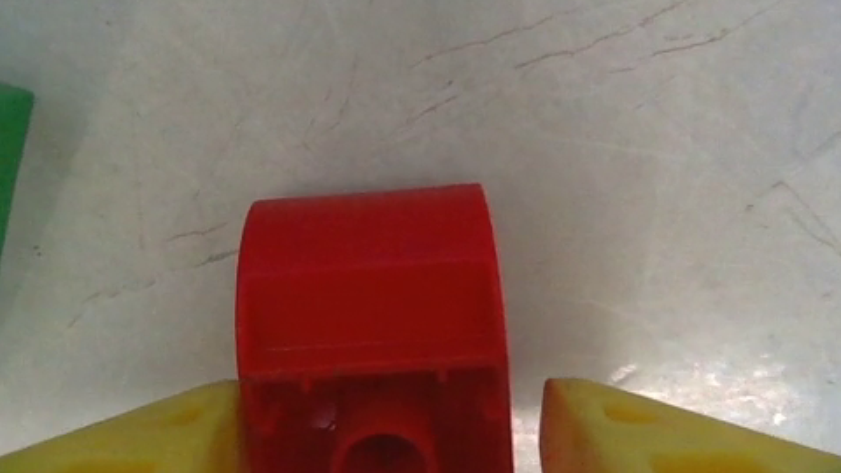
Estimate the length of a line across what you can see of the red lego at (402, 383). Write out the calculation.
Physical size ~ 3.2 cm
Edge pixels: (241, 393), (507, 378)
Size in the image = sqrt((507 - 241)**2 + (393 - 378)**2) = 266 px
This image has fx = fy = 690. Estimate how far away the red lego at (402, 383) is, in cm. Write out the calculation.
Depth = focal length * physical size / size in the image = 690 * 3.2 / 266 = 8.3 cm
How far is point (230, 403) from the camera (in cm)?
8.2
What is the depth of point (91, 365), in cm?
10.5
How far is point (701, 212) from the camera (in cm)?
10.0
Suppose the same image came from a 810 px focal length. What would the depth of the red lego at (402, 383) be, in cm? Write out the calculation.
Depth = focal length * physical size / size in the image = 810 * 3.2 / 266 = 9.7 cm
